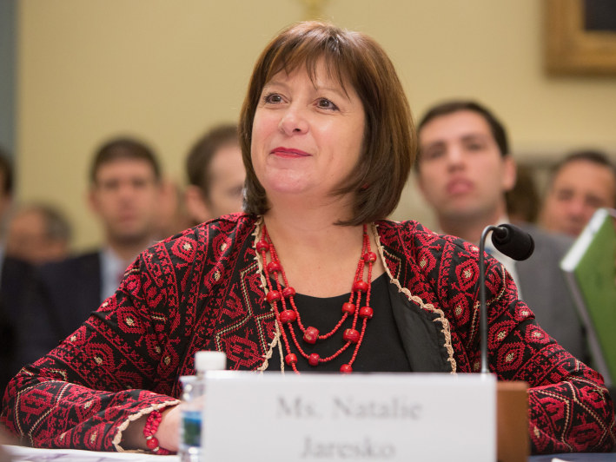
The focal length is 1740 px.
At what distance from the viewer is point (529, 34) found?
9736mm

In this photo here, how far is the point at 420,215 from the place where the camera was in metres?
9.58

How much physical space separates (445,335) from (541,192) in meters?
6.21

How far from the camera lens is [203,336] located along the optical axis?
12.4 ft

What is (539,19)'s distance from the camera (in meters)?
9.71

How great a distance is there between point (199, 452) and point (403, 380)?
17.0 inches

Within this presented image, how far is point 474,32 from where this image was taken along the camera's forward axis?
981 cm

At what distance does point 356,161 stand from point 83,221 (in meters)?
6.22

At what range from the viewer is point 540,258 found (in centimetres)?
638

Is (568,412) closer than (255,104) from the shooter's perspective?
Yes

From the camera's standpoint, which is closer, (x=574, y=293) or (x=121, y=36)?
(x=574, y=293)

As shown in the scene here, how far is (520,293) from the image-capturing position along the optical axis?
244 inches

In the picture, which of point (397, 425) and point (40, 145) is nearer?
point (397, 425)

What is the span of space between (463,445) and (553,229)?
6.05m

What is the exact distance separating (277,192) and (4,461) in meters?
1.75

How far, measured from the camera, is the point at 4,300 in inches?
315

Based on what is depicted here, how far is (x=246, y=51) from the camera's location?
9.83 m

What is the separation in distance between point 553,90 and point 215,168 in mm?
3610

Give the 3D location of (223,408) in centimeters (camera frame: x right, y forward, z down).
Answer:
(-11, 232, 24)

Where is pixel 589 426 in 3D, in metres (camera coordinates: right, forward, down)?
(0.55, 3.40, 0.38)

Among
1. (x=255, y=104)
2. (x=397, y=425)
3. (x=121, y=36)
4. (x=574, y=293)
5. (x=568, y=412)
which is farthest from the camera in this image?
(x=121, y=36)

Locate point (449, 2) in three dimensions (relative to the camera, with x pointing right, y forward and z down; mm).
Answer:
(798, 9824, -1290)

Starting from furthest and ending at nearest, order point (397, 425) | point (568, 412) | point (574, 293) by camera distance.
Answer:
point (574, 293)
point (568, 412)
point (397, 425)
